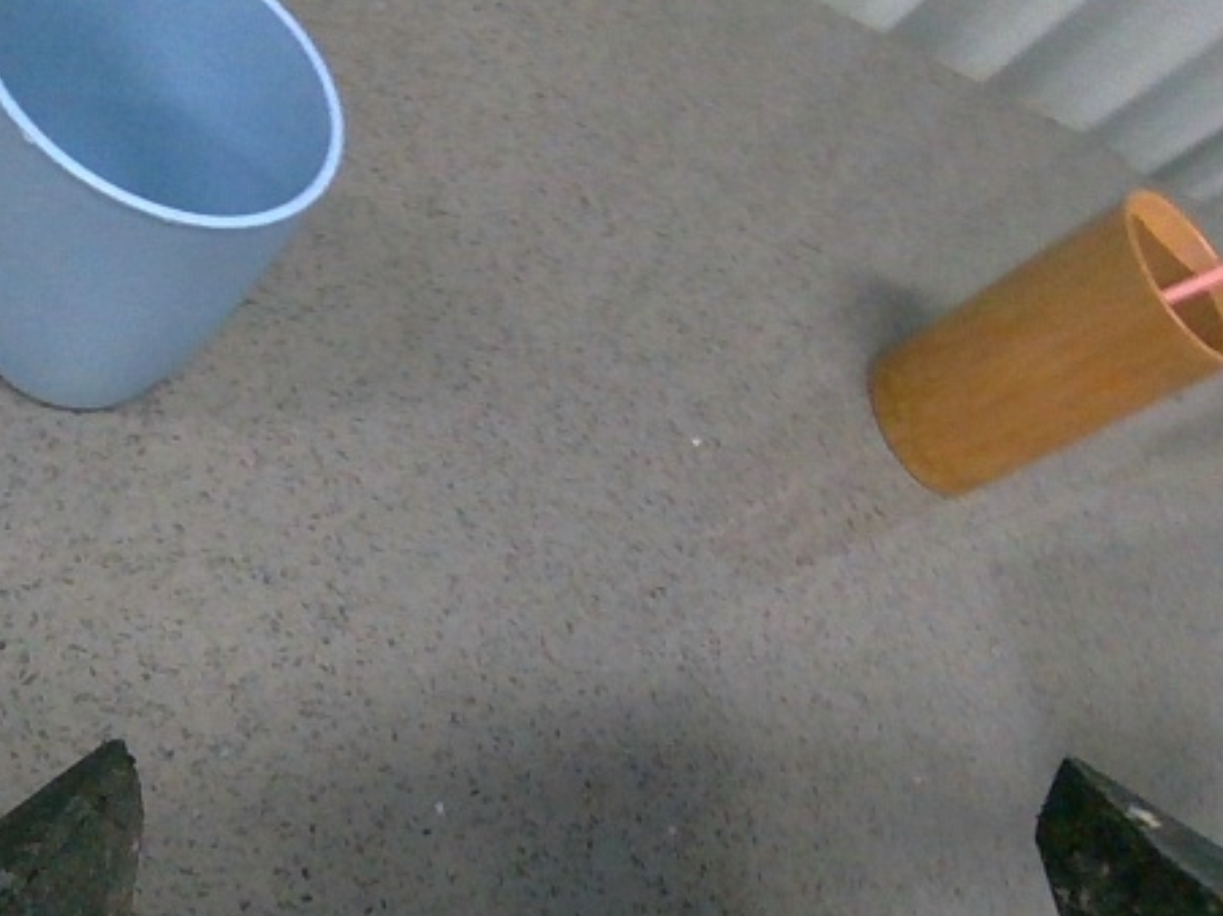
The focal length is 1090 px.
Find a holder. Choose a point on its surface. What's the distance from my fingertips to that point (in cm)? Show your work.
Where the fingertips would meet: pixel (594, 796), depth: about 10.2 cm
Holder: pixel (1055, 343), depth: about 42.9 cm
Ahead = object depth - fingertip depth = 42.9 - 10.2 = 32.7 cm
Right of the fingertips: about 21.7 cm
Down from the fingertips: about -11.9 cm
Straight-line distance = sqrt(ahead^2 + right^2 + down^2) = sqrt(32.7^2 + 21.7^2 + (-11.9)^2) = 41.0 cm
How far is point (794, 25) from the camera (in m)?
0.609
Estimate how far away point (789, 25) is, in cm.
60.7
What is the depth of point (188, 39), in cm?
25.8
